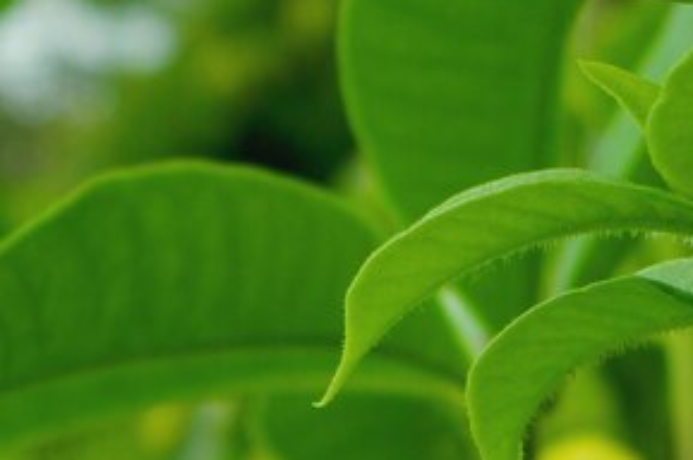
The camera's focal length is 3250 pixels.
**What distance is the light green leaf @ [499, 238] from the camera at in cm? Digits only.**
23.8

